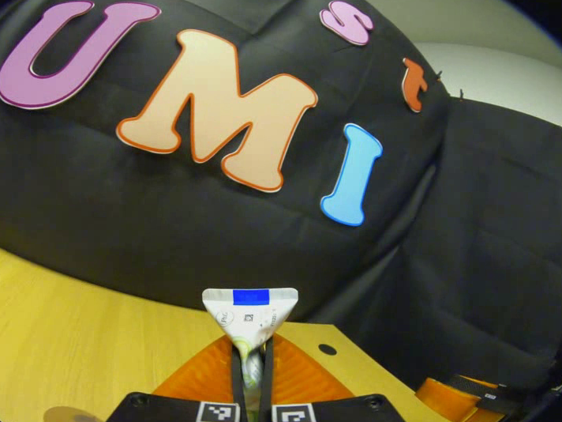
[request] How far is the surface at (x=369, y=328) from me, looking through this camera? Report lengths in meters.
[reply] 0.741 meters.
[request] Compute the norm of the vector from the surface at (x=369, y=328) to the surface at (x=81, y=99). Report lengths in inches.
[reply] 40.4 inches.
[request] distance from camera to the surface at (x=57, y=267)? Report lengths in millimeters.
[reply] 319 millimeters.
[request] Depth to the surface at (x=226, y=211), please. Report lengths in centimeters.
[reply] 46.0 centimeters.
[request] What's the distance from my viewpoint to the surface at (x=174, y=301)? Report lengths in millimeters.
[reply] 448 millimeters.
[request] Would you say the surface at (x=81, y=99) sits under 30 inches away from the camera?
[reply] Yes.
